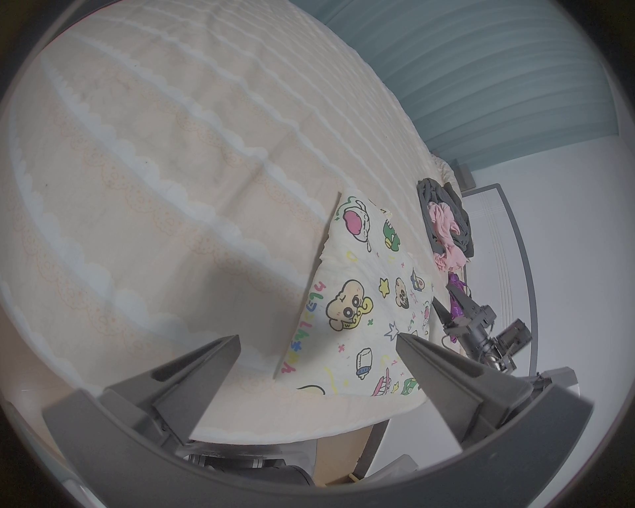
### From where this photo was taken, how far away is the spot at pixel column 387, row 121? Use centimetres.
45.2 cm

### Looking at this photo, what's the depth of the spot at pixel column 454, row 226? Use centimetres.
47.4 cm

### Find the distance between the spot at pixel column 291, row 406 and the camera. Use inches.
4.8 in

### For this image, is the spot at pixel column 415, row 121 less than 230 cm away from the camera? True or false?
True

